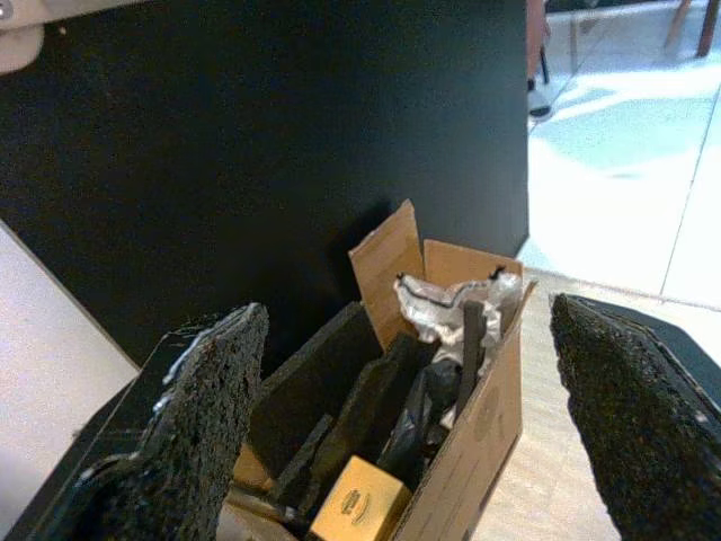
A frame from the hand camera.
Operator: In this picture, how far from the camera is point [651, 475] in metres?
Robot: 0.070 m
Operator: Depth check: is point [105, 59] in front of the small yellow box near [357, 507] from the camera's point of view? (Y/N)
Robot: Y
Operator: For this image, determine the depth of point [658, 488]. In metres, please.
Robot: 0.068 m
